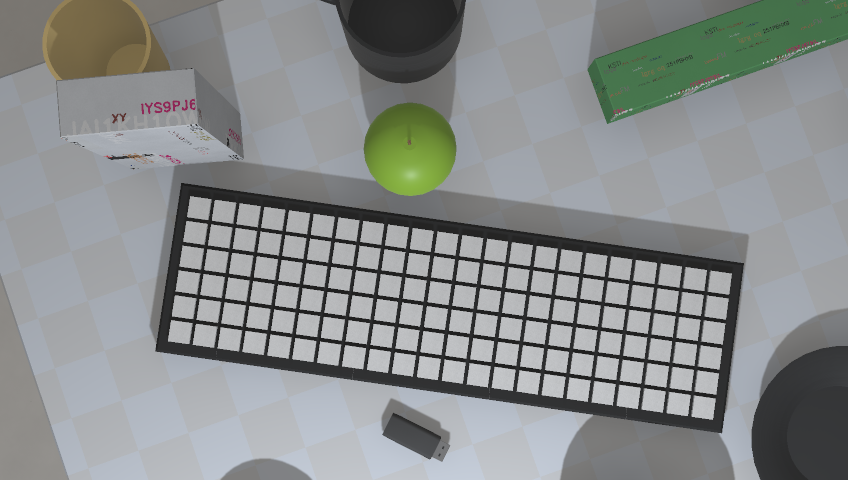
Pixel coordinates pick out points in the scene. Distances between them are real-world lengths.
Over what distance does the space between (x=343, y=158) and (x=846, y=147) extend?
0.391 metres

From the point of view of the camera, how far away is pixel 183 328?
831 millimetres

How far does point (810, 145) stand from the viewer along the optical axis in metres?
0.854

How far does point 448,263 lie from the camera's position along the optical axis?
833 mm

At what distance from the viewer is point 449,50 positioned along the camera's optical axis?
81.6 cm

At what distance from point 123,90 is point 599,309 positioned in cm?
38.1

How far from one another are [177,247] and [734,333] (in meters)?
0.428

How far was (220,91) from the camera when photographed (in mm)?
857

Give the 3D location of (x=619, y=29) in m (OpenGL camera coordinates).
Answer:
(0.153, 0.164, -0.859)

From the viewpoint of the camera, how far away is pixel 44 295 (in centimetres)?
84.9

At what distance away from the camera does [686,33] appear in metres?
0.818

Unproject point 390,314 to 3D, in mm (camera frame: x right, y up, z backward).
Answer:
(-25, -56, -831)

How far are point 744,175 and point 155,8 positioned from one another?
1035 millimetres

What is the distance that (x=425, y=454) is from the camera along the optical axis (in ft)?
2.735

